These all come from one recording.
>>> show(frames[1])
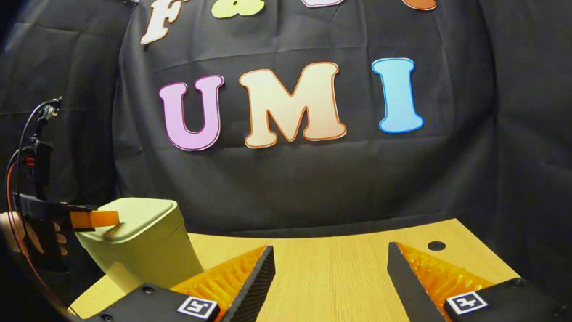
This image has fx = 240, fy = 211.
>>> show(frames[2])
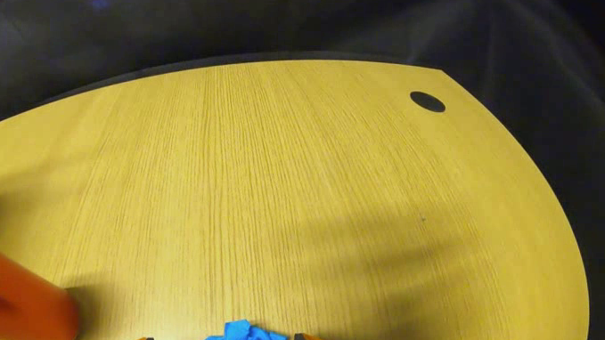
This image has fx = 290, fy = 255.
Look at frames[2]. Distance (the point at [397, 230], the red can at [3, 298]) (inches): 11.1
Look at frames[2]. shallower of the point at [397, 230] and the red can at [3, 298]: red can at [3, 298]
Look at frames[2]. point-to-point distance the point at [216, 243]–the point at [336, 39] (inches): 23.7
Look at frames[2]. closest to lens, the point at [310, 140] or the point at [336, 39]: point at [310, 140]
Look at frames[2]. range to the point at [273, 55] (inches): 24.2
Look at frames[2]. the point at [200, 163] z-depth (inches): 10.6
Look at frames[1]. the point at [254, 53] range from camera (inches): 32.8
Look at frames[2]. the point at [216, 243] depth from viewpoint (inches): 8.1
